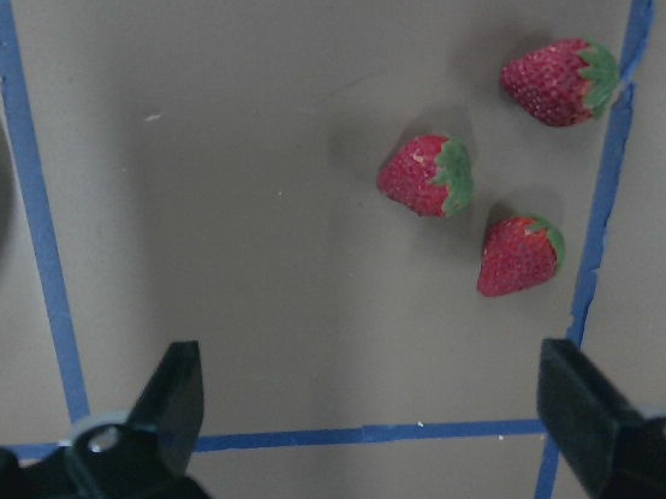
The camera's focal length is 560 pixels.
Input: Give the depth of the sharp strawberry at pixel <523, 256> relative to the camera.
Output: 21.8 cm
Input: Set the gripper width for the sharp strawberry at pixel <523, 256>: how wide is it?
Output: 3.2 cm
